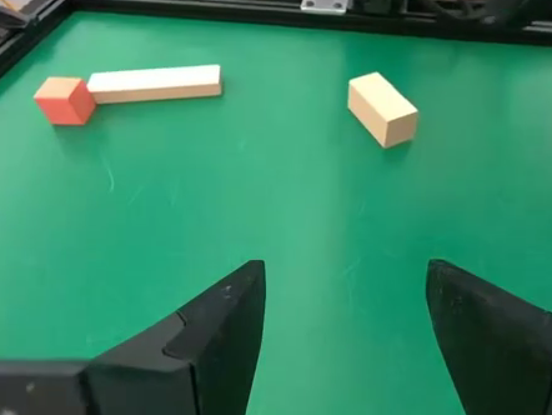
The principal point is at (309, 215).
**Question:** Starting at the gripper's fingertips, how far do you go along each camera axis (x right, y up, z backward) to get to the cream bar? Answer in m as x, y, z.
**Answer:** (-0.152, 0.139, -0.257)

